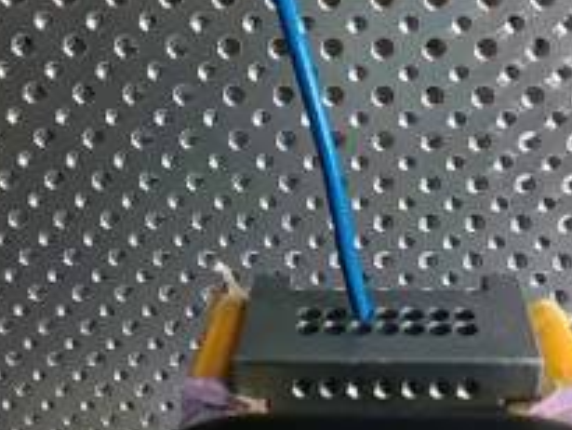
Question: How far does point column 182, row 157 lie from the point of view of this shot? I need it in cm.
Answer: Point column 182, row 157 sits about 34.9 centimetres away.

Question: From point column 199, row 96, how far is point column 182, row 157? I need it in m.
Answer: I get 0.029 metres.

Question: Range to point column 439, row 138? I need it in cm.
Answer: It's about 33.6 centimetres away.

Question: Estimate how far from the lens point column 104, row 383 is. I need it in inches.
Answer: Maybe 16.6 inches.

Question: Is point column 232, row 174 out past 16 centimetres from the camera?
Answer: yep

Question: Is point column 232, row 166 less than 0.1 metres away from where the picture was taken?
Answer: nope

